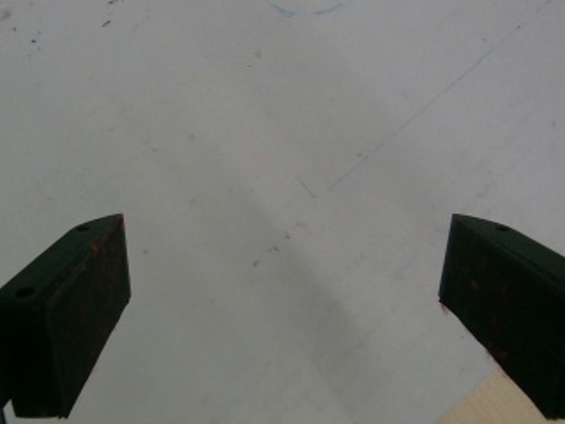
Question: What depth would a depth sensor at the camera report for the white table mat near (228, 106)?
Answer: 22.6 cm

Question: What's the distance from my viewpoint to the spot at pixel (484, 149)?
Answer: 23.3 cm

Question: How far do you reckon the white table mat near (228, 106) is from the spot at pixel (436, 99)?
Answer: 12.3 cm

